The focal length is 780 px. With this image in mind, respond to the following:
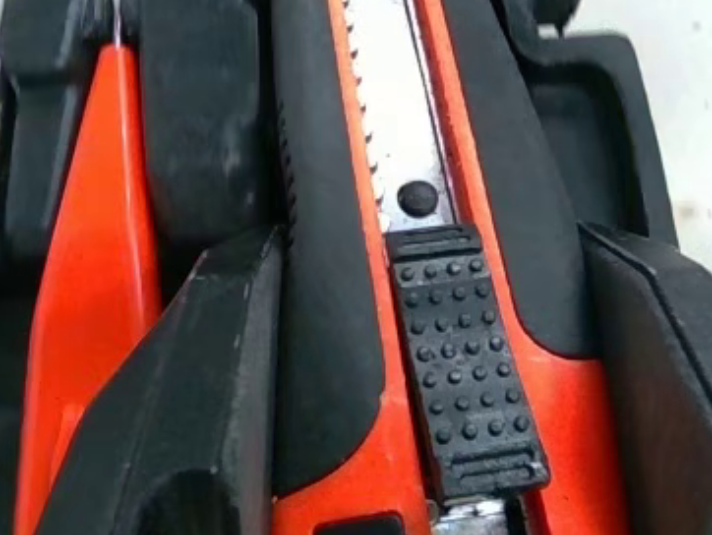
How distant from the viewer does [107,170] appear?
0.105 metres

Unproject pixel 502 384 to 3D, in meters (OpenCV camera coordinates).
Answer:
(0.016, 0.012, 0.084)

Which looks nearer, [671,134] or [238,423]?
[238,423]

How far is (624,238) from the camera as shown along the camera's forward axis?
92 mm

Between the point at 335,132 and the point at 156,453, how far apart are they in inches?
1.98

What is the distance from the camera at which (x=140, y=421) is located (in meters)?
0.066

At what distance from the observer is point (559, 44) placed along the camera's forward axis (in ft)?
0.335

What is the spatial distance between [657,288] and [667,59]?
0.066m

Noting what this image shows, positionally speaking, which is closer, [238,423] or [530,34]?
[238,423]

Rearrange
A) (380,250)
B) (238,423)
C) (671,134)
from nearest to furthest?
1. (238,423)
2. (380,250)
3. (671,134)

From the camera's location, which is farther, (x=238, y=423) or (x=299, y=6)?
(x=299, y=6)

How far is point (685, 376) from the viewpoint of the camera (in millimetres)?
68

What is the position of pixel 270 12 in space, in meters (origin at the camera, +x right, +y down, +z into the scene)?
(-0.013, -0.038, 0.113)

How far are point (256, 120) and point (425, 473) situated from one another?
0.051m

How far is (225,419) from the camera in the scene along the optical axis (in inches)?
2.60

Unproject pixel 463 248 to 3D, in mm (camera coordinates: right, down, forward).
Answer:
(13, -2, 92)

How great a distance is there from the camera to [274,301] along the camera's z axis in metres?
0.089

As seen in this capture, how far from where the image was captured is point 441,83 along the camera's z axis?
0.338 ft

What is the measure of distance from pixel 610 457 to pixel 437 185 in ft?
0.127

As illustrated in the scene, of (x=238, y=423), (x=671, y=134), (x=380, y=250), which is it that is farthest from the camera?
(x=671, y=134)

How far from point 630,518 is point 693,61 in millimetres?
83

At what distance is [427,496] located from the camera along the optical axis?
0.267 ft
